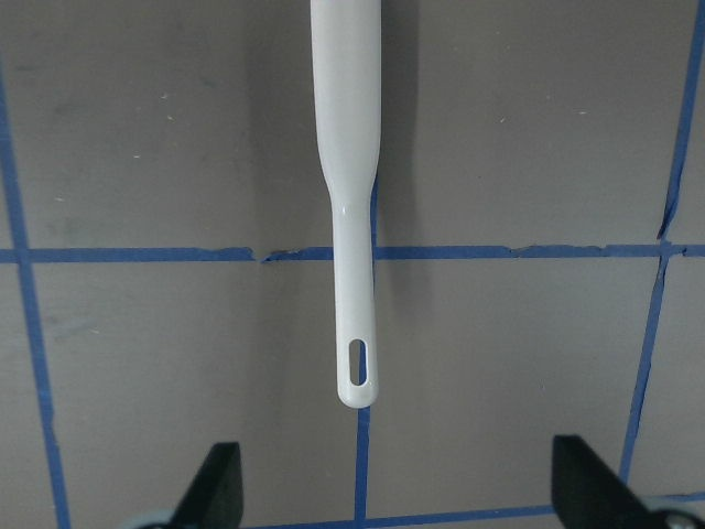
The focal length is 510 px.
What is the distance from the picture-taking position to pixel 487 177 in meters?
0.369

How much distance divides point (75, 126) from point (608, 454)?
494mm

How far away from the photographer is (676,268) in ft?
1.340

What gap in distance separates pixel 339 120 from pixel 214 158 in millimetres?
101

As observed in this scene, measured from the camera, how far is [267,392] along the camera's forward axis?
39.6cm

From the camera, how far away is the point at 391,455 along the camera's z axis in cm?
42.4

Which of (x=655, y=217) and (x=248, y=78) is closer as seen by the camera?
(x=248, y=78)

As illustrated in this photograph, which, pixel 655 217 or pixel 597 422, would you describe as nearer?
pixel 655 217

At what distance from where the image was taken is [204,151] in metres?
0.342

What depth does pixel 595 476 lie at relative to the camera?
0.121 m

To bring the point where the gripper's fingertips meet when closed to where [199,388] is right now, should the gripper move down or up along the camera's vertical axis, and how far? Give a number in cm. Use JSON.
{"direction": "down", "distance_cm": 3.5}

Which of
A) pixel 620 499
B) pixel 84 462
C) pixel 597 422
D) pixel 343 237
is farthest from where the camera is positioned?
pixel 597 422

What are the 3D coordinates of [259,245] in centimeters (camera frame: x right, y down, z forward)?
(-6.7, -1.5, 36.4)

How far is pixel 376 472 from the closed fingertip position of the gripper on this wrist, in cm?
29.0

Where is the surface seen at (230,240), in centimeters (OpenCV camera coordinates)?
(-8.7, -1.8, 36.0)

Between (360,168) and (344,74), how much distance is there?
0.053 meters

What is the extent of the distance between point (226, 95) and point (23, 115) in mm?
128

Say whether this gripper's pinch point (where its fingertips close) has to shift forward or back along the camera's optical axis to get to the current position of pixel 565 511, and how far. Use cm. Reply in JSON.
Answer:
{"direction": "back", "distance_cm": 2.4}

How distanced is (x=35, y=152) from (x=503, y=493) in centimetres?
45.0

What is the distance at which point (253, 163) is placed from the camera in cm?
34.8

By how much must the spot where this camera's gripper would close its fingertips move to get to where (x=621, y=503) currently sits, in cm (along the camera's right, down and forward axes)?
(4.6, -0.6, -5.0)

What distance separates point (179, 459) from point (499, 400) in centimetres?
26.2

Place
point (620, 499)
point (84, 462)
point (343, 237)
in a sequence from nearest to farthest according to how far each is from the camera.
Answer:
1. point (620, 499)
2. point (343, 237)
3. point (84, 462)

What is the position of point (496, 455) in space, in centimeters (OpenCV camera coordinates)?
(12.2, 16.2, 43.7)

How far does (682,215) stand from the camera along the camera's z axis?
396 millimetres

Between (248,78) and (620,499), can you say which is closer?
(620,499)

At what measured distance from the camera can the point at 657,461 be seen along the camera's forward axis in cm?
45.9
